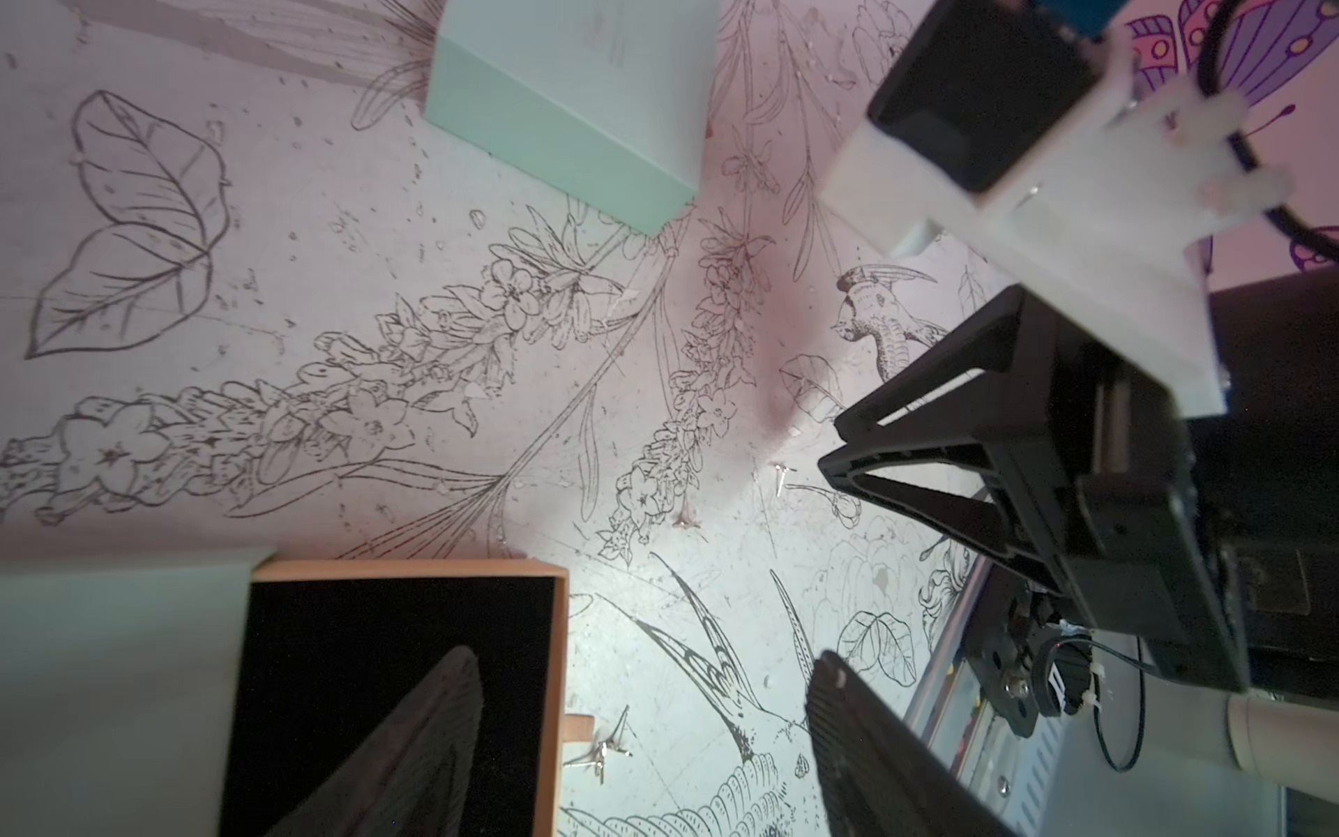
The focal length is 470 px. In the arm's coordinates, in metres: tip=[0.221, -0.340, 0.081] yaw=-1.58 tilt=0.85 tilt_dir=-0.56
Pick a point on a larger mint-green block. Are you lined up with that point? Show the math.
Larger mint-green block: pixel (574, 85)
Spot straight below the gripper: (568, 637)
Error right in the picture: about -0.009 m
Error up in the picture: about 0.156 m
Picture right, in the arm's axes = (cos(yaw), sin(yaw)) = (cos(-1.58), sin(-1.58)) = (-0.009, -1.000)
Picture up, in the arm's axes = (-sin(yaw), cos(yaw)) = (1.000, -0.009)
Move = error right * picture right + error up * picture up = -0.009 * (-0.009, -1.000) + 0.156 * (1.000, -0.009) = (0.156, 0.008) m
Goal = tip + move = (0.221, -0.340) + (0.156, 0.008) = (0.377, -0.332) m
Length of the move = sqrt(0.156^2 + 0.008^2) = 0.156 m
Lined up (within 0.02 m)? 0.156 >= 0.02, so no
